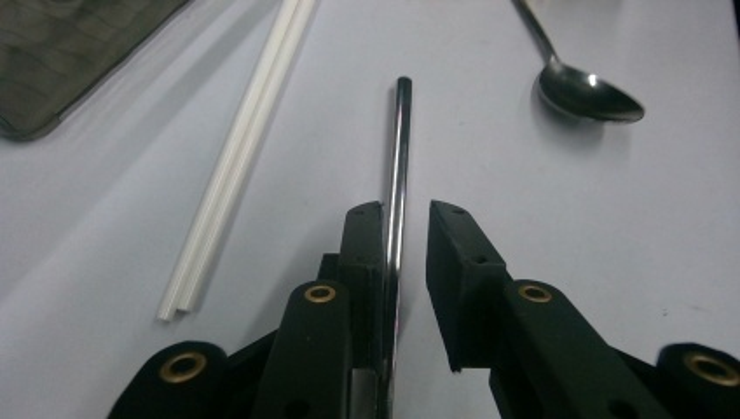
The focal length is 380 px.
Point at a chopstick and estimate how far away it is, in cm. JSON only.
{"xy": [250, 126], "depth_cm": 14.1}
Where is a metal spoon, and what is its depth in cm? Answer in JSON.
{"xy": [575, 91], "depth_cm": 16.1}
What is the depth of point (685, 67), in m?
0.194
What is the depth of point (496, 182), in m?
0.145
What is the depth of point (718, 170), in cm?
16.3
